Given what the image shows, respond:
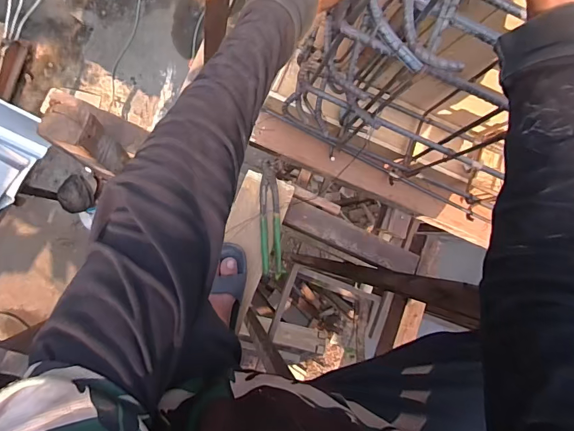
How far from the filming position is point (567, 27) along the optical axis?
0.304m

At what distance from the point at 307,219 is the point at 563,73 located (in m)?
0.514

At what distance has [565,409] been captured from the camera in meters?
0.266

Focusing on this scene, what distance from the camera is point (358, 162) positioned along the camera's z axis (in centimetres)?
88.0

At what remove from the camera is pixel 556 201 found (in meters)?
0.320

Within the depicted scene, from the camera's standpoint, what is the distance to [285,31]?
0.355 metres

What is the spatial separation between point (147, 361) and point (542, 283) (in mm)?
304

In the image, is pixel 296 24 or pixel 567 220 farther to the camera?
pixel 296 24

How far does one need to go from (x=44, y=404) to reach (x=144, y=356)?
0.176ft

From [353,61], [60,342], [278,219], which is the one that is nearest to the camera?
[60,342]

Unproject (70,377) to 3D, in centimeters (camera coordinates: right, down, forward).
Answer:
(-11.9, 8.9, 21.0)

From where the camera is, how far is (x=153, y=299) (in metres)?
0.242

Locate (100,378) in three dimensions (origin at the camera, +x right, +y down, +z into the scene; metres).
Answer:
(-0.105, 0.091, 0.216)

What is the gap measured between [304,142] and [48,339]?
70.3 cm

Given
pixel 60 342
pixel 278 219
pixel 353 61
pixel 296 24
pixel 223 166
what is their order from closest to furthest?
pixel 60 342
pixel 223 166
pixel 296 24
pixel 353 61
pixel 278 219

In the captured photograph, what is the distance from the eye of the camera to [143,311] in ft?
0.774

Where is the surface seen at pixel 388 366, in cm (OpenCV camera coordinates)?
(14.1, 20.9, 55.4)

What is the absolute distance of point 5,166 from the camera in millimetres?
1532

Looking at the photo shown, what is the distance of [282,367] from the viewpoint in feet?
4.471

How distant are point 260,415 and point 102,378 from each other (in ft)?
0.432

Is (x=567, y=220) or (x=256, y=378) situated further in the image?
(x=256, y=378)

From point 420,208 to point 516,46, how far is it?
2.054 feet

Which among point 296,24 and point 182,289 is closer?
point 182,289
